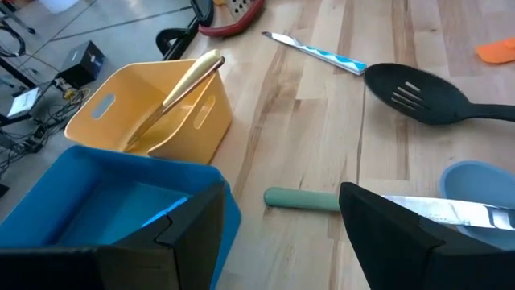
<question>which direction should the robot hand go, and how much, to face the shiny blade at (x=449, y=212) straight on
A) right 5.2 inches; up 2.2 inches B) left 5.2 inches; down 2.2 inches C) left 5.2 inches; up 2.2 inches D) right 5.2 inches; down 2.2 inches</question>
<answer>D</answer>
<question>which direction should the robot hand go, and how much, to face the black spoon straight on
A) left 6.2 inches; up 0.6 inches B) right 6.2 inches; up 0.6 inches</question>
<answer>B</answer>
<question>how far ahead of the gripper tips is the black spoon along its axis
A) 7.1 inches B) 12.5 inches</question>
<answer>A</answer>
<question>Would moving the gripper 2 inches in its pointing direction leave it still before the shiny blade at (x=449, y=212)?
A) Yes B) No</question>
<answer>A</answer>
